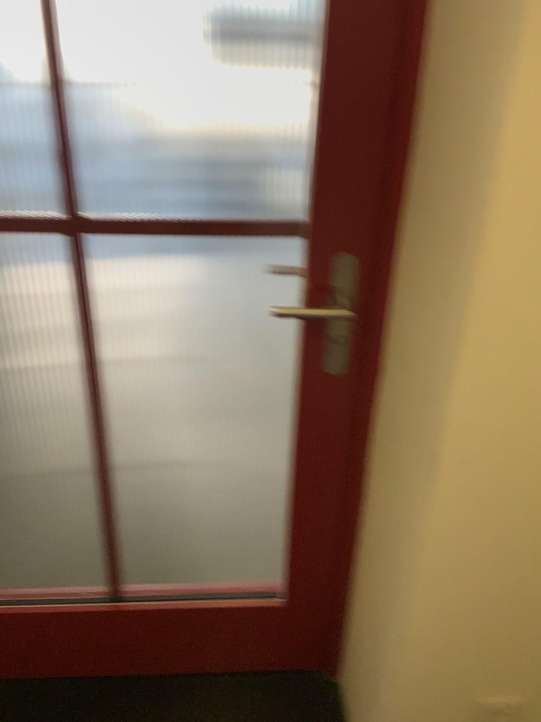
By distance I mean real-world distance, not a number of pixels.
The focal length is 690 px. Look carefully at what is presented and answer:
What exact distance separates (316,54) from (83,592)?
1219mm

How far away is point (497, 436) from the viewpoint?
2.93 ft

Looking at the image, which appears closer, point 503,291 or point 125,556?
point 503,291

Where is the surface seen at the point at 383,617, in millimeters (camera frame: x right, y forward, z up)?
(187, 1137, -422)

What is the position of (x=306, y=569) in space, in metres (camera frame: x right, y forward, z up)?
(0.08, 1.49, -0.45)

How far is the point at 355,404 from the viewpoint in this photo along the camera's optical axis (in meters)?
1.26

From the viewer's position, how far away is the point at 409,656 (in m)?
1.12

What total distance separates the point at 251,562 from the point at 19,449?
906 millimetres

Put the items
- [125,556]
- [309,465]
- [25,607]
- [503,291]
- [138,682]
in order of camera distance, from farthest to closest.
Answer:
[125,556] > [138,682] > [25,607] > [309,465] > [503,291]

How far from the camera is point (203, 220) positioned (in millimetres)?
1142

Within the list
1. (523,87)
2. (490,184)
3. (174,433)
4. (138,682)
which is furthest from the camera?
(174,433)

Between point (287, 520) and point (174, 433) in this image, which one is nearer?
point (287, 520)

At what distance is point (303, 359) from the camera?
4.10 feet

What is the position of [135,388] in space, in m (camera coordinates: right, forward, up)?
(-0.53, 2.70, -0.11)

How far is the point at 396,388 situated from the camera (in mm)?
1041

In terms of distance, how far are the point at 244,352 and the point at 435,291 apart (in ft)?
6.90

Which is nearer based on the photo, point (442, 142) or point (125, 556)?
point (442, 142)

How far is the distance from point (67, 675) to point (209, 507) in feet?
2.14

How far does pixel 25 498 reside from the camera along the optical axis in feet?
6.97

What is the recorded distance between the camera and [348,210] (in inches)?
41.9

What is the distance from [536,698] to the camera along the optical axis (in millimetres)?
1217

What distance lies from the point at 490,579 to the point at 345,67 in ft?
2.55

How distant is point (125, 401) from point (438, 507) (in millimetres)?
1851
